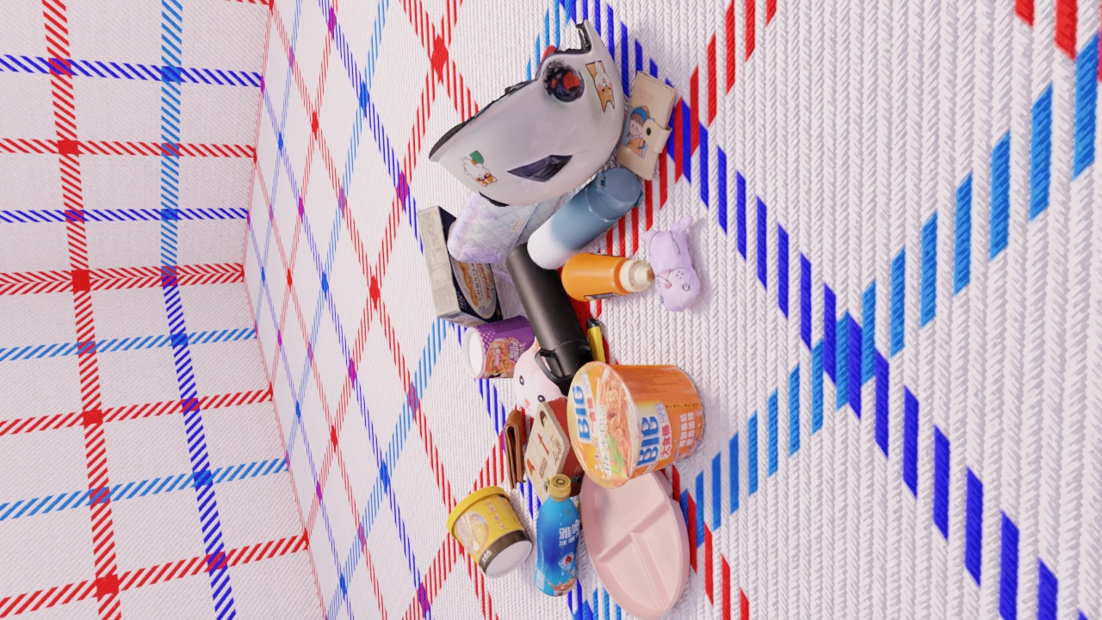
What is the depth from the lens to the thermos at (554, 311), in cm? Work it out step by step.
Edges: (519, 245), (567, 394)
True size across the view ≈ 22.4 cm
Apparent size = √((567 - 519)² + (394 - 245)²) = 157 px
Focal length ≈ 790 px
Depth = focal length · true size / apparent size = 790 · 22.4 / 157 = 112.7 cm
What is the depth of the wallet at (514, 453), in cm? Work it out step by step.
Edges: (514, 408), (514, 488)
True size across the view ≈ 13.0 cm
Apparent size = 488 - 408 = 80 px
Depth = focal length · true size / apparent size = 790 · 13.0 / 80 = 128.4 cm
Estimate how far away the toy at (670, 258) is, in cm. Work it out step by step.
Edges: (664, 230), (687, 309)
True size across the view ≈ 9.6 cm
Apparent size = √((687 - 664)² + (309 - 230)²) = 82 px
Depth = focal length · true size / apparent size = 790 · 9.6 / 82 = 92.5 cm
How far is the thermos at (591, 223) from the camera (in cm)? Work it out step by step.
Edges: (532, 261), (635, 174)
True size across the view ≈ 18.1 cm
Apparent size = √((635 - 532)² + (261 - 174)²) = 135 px
Depth = focal length · true size / apparent size = 790 · 18.1 / 135 = 105.9 cm
